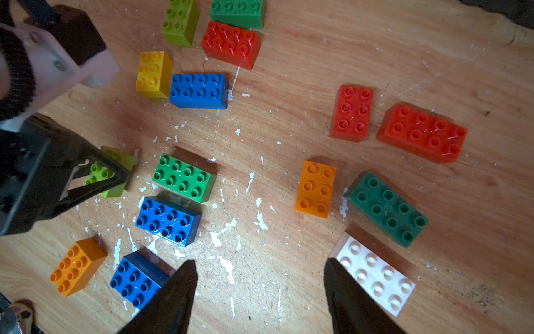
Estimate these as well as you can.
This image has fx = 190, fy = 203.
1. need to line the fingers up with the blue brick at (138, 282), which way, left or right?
left
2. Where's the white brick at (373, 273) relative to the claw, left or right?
right
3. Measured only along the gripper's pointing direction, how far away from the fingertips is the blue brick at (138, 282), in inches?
approx. 2.5 in
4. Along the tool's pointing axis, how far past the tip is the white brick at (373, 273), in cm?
approx. 4.7 cm
